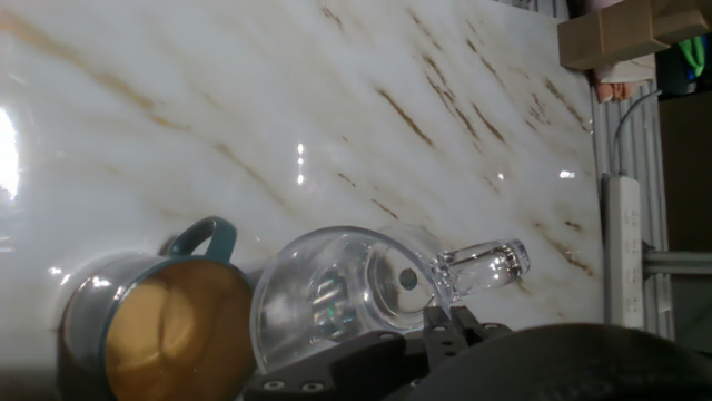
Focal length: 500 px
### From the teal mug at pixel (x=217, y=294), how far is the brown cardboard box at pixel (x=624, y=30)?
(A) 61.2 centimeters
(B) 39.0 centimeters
A

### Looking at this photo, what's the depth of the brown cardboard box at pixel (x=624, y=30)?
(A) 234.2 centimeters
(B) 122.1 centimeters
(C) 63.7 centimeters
C

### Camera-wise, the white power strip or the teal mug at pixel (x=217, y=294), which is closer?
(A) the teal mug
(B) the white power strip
A

